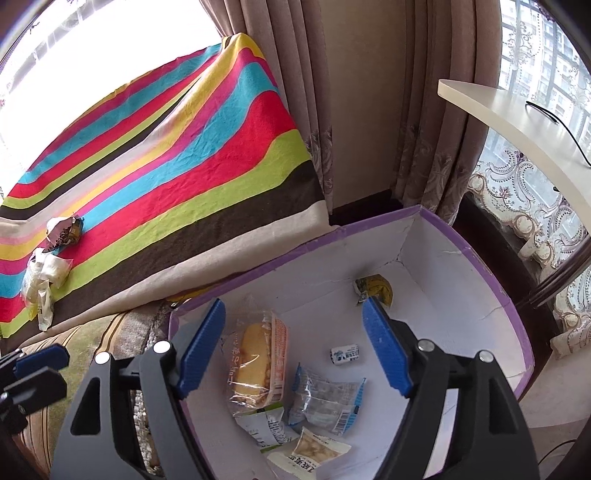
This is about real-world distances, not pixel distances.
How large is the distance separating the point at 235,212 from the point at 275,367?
0.16 meters

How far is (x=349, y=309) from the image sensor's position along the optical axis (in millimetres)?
287

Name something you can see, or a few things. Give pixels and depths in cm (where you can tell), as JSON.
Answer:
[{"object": "clear blue-edged packet", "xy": [325, 401]}, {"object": "yellow-green packet", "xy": [375, 290], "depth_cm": 26.7}, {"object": "green-trimmed packet", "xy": [266, 428], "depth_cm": 18.2}, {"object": "purple-rimmed box", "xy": [510, 310]}, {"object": "wrapped yellow cake", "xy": [259, 362], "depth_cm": 20.7}, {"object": "pale shelf", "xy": [517, 122]}]

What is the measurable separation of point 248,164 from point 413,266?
26.1 centimetres

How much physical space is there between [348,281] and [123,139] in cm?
60.8

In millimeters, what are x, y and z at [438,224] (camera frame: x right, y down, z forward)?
(161, -21, 219)

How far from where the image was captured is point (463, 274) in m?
0.21

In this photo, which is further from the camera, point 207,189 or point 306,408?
point 207,189

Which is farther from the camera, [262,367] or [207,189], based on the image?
[207,189]

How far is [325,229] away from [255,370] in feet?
0.51

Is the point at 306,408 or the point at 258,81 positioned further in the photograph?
the point at 258,81

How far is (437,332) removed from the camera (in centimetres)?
24.7

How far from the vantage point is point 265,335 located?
0.23 m

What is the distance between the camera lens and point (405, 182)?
842mm

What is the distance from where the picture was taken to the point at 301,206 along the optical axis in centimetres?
21.5

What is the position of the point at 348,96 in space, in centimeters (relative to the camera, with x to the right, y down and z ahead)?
(15.5, -42.2, 54.3)

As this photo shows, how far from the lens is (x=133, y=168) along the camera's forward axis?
1.111 ft

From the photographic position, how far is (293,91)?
0.44m
